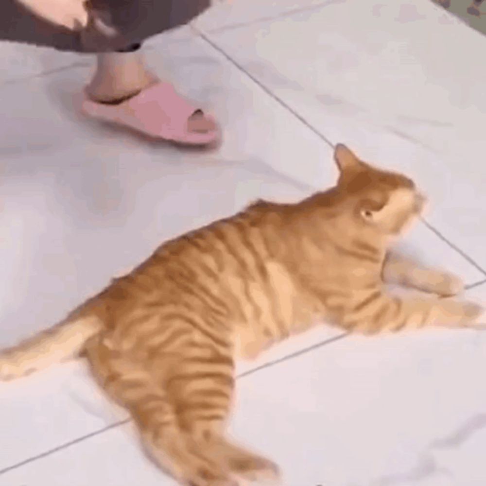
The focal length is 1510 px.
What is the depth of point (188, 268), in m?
2.076
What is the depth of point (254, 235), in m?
2.099
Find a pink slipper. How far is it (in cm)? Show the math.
Position in the image: (155, 115)
Opposite edges: (84, 100), (219, 130)
Apparent span = √((219 − 84)² + (130 − 100)²) = 138 px
True span ≈ 23.0 cm
Depth = focal length × true span / apparent span = 1510 × 23.0 / 138 = 251.7 cm
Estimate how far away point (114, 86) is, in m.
2.530
